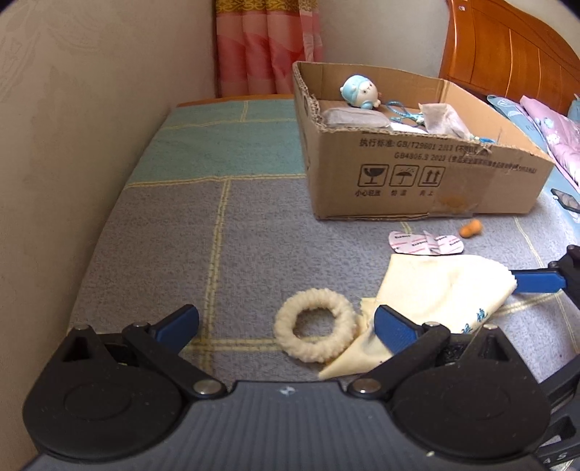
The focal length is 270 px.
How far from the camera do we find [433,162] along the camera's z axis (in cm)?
16.3

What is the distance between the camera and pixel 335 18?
802 millimetres

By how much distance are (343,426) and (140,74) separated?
15.08 inches

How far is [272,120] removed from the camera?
318mm

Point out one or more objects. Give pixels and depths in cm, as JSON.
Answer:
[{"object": "bed", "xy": [163, 254], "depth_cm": 18.3}]

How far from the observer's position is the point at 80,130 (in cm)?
16.9

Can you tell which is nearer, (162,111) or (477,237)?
(477,237)

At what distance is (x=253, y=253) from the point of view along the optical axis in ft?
0.605

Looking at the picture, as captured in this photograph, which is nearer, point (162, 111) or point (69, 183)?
point (69, 183)

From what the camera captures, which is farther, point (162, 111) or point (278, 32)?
point (278, 32)

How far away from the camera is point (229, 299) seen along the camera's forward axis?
16.2cm

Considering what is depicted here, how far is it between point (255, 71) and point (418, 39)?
0.829 m

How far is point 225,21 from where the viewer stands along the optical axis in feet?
1.737

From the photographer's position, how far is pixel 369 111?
24.5 centimetres

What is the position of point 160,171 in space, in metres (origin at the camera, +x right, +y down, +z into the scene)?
(-0.129, -0.074, 0.249)

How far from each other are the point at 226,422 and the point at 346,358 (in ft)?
0.294

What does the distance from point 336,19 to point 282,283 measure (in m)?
1.157

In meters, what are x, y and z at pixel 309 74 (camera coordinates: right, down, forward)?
(0.032, -0.233, 0.319)
